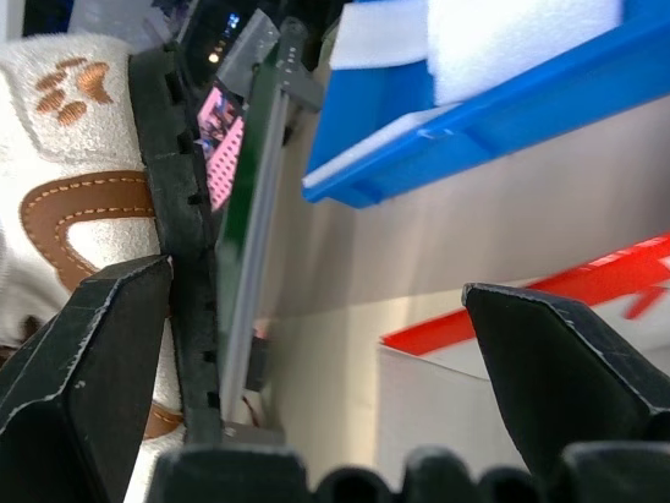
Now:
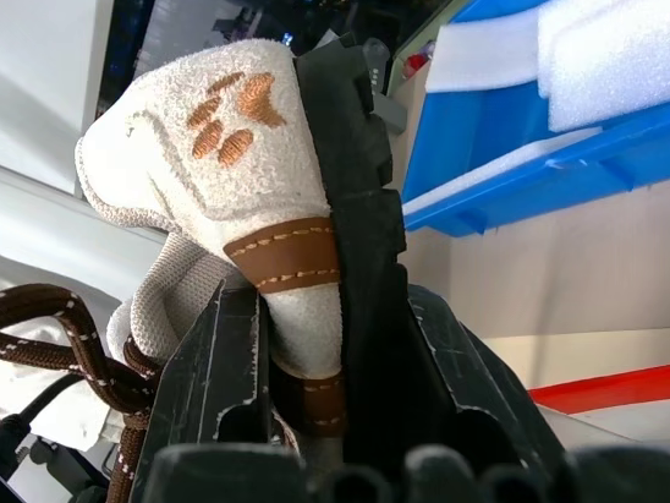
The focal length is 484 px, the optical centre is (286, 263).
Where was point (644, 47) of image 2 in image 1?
[506, 27]
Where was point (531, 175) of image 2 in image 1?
[407, 145]
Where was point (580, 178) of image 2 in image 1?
[451, 147]
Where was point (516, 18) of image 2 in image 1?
[411, 0]
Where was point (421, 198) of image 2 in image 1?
[320, 170]
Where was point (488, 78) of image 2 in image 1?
[387, 56]
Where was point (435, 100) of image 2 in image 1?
[340, 77]
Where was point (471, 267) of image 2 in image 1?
[370, 236]
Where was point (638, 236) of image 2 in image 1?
[500, 201]
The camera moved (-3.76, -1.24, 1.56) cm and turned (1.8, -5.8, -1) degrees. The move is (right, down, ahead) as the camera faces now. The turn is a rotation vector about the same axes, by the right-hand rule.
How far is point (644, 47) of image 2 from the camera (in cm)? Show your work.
In image 1: (506, 27)
Lens distortion: small
Corrected for the turn = (506, 27) rotated by (-1.8, 5.8, 1) degrees = (568, 38)
Shift in x = 568 - 644 = -76 px
Pixels from centre = 568 - 286 = 282 px
Depth = (focal length * move right - pixels from centre * move ahead) / shift = (484 * (-3.76) - 282 * 1.56) / (-76) = (-1819.84 - 439.92) / (-76) = -2259.76 / (-76) = 29.7 cm
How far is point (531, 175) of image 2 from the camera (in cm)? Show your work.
In image 1: (407, 145)
Lens distortion: small
Corrected for the turn = (407, 145) rotated by (-1.8, 5.8, 1) degrees = (461, 160)
Shift in x = 461 - 531 = -70 px
Pixels from centre = 461 - 286 = 175 px
Depth = (focal length * move right - pixels from centre * move ahead) / shift = (484 * (-3.76) - 175 * 1.56) / (-70) = (-1819.84 - 273) / (-70) = -2092.84 / (-70) = 29.9 cm
